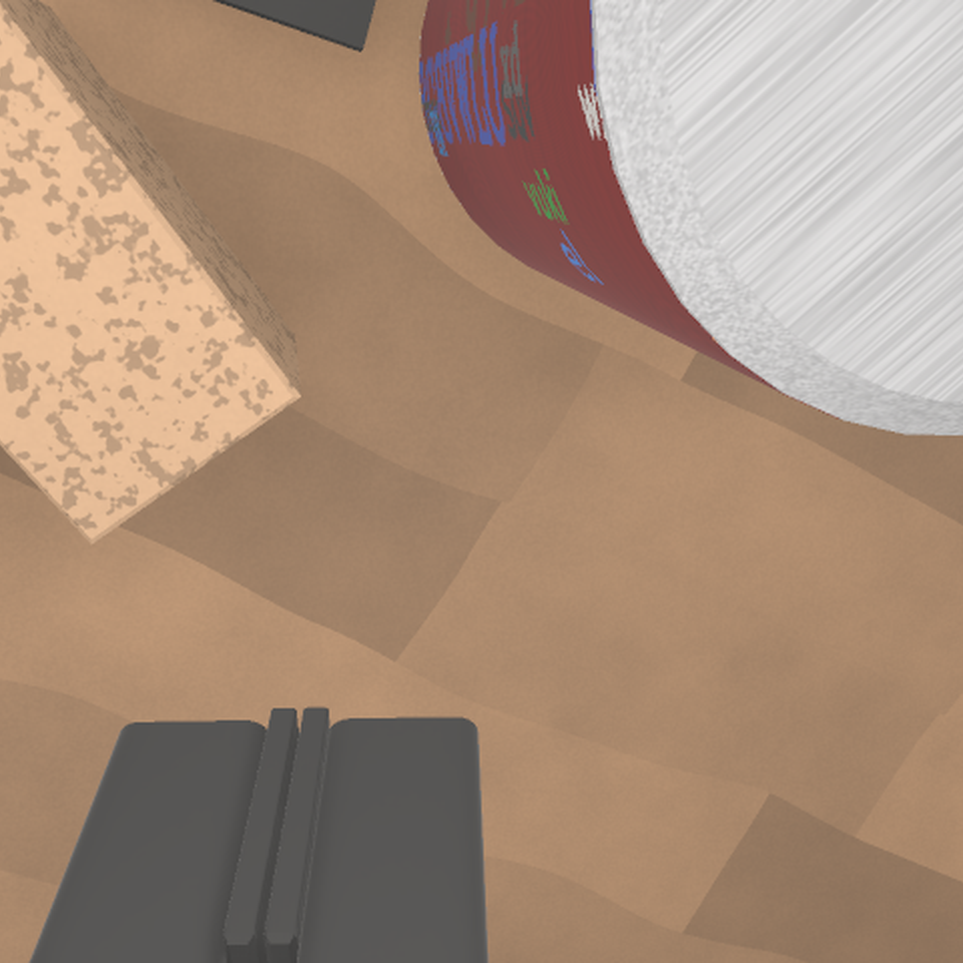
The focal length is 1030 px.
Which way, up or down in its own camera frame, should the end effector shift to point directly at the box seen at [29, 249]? up
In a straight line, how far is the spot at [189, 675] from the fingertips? approx. 0.114 meters
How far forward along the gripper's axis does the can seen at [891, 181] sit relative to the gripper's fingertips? approx. 0.011 meters
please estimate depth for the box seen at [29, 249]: approx. 0.129 meters
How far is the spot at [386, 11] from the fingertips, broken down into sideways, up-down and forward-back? 0.004 meters right, then 0.058 meters up, then 0.118 meters forward
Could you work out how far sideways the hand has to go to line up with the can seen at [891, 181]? 0.050 meters right
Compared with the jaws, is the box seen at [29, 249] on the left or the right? left
